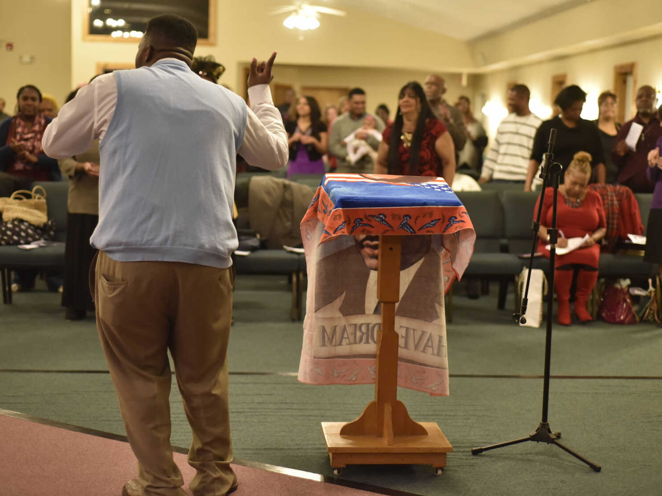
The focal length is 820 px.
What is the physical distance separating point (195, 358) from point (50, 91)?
1610 cm

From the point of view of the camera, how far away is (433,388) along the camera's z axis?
10.2 feet

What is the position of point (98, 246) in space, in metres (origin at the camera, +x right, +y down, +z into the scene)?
(-0.68, -0.01, 2.41)

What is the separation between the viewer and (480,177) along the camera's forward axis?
817 cm

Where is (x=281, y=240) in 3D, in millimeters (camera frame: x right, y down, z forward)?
(-382, -56, 6336)

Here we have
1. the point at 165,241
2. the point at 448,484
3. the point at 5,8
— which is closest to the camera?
the point at 165,241

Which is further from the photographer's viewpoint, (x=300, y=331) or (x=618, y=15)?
(x=618, y=15)

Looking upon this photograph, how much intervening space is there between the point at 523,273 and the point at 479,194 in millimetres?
1002

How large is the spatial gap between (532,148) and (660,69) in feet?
18.3

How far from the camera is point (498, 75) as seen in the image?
17562 mm

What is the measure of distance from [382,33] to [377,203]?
48.3 feet

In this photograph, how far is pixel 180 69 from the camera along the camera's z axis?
2422mm

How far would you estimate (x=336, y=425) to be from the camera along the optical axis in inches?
125

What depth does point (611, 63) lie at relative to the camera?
12.4m

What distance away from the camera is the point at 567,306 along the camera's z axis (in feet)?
19.3

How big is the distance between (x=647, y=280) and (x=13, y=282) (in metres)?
5.16

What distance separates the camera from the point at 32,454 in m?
3.10

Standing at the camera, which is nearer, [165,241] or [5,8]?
[165,241]

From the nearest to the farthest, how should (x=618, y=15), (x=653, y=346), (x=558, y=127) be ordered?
1. (x=653, y=346)
2. (x=558, y=127)
3. (x=618, y=15)

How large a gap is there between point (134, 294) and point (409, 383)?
4.00ft

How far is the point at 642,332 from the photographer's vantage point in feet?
18.5

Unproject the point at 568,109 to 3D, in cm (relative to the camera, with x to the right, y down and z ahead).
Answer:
(179, -105, 619)
